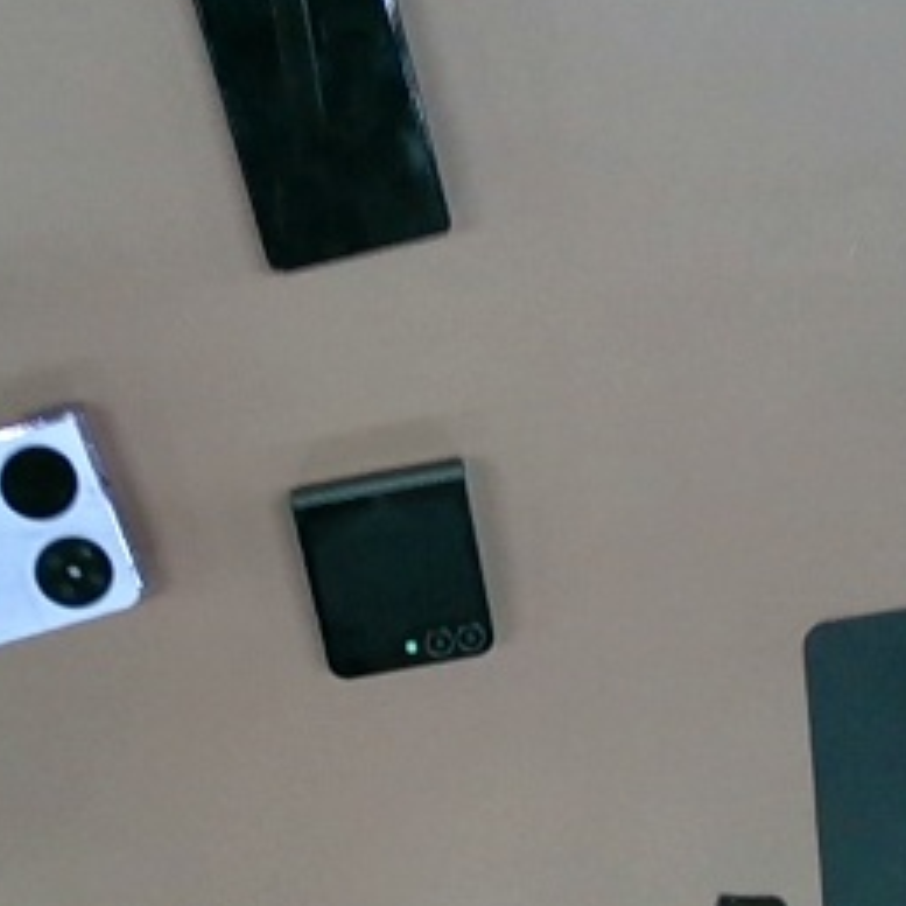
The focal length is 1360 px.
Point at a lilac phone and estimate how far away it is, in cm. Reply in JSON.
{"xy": [26, 529], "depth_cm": 53.9}
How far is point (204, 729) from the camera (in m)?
0.584
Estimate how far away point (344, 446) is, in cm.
54.9
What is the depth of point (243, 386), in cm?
54.1
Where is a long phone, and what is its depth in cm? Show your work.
Position in the image: (302, 29)
Edges: (213, 69), (401, 15)
Span in the image = sqrt((401 - 213)^2 + (69 - 15)^2) = 196 px
Real span: about 7.2 cm
Depth = focal length * real span / span in the image = 1360 * 7.2 / 196 = 50.0 cm
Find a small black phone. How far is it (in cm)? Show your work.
Position in the image: (397, 571)
Edges: (308, 586), (480, 555)
Span in the image = sqrt((480 - 308)^2 + (586 - 555)^2) = 175 px
Real span: about 7.1 cm
Depth = focal length * real span / span in the image = 1360 * 7.1 / 175 = 55.2 cm
